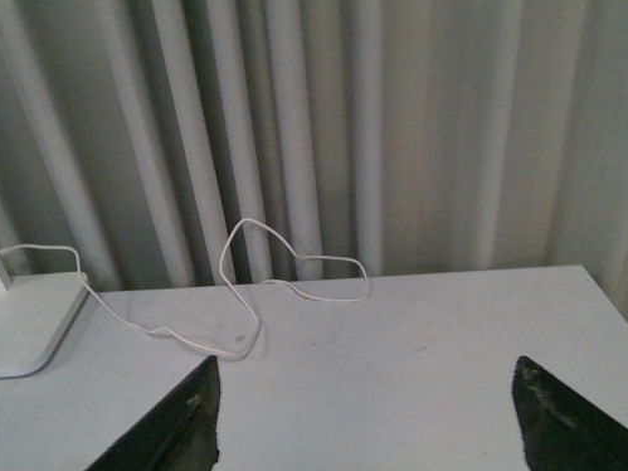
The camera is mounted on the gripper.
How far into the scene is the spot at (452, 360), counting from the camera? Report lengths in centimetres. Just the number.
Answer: 46
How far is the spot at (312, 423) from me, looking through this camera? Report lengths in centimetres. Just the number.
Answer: 41
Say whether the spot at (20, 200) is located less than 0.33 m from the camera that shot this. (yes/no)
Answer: no
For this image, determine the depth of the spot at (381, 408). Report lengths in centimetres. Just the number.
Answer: 42
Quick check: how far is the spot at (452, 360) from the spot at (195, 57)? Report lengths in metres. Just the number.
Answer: 0.39
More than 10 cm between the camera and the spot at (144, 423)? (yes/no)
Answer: no
